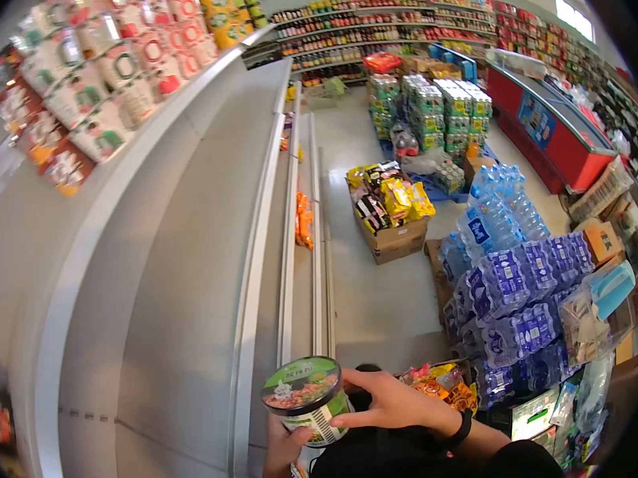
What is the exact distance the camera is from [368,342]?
4.471 ft

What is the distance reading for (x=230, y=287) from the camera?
1.722 ft

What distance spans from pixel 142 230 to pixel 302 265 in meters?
0.780

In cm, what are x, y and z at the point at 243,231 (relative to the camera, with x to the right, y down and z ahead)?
(-19.0, -2.0, 60.3)

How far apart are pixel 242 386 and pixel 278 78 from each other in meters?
1.445

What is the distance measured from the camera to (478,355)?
82.0 cm

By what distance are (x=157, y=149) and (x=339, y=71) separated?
3.648 metres

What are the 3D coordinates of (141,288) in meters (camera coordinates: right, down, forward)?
(-0.544, 0.152, 0.599)

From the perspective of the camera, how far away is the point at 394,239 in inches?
59.74

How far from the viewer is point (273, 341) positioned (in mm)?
672

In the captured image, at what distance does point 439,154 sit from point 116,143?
6.322 feet

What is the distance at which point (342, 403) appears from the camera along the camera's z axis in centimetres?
27.6

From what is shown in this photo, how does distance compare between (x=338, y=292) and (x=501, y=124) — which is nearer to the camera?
(x=338, y=292)

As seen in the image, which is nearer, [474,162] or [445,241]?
[445,241]

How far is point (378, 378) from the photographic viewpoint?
0.966 ft

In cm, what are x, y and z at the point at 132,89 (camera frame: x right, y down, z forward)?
(-39.3, -33.1, 33.7)

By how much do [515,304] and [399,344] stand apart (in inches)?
31.97

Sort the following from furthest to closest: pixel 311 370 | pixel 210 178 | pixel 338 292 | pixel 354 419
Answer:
1. pixel 338 292
2. pixel 210 178
3. pixel 311 370
4. pixel 354 419

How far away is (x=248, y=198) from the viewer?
67.1 centimetres

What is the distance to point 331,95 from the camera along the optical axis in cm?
325.6

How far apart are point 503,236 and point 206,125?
1.592 metres

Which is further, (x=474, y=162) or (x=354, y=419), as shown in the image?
(x=474, y=162)

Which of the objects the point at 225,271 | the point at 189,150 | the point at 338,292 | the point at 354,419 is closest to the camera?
the point at 354,419
